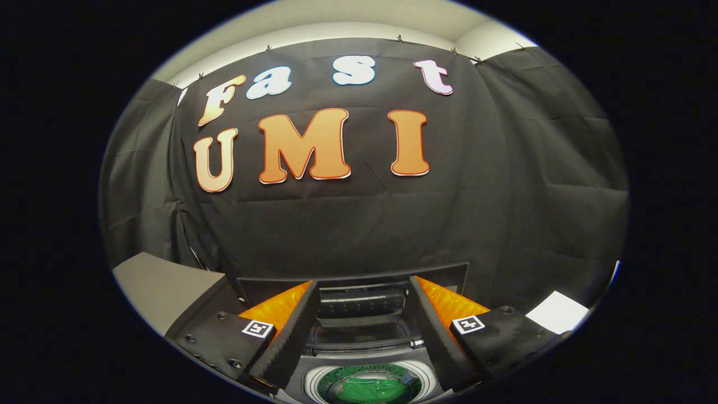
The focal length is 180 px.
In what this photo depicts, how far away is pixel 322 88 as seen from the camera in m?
0.643

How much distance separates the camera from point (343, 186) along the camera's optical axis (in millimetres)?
730

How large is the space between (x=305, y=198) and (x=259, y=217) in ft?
0.804

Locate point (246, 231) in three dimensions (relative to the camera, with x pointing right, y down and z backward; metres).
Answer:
(-0.554, 0.119, -0.744)

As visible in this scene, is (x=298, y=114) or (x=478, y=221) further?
(x=478, y=221)

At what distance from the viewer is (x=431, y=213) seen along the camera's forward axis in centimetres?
77.1

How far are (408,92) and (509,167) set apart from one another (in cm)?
68.8

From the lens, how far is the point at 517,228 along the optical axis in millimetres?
725

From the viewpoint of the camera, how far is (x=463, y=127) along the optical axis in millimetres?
701

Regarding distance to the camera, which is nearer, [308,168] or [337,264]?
[308,168]

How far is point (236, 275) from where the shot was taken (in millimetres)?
820

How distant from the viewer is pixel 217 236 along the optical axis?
29.64 inches

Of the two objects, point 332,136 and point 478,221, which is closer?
point 332,136

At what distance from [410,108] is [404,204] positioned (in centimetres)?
50.1

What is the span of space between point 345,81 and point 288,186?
614mm

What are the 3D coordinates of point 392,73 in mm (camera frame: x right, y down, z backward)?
(145, -761, -641)

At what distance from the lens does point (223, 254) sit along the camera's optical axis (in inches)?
31.24
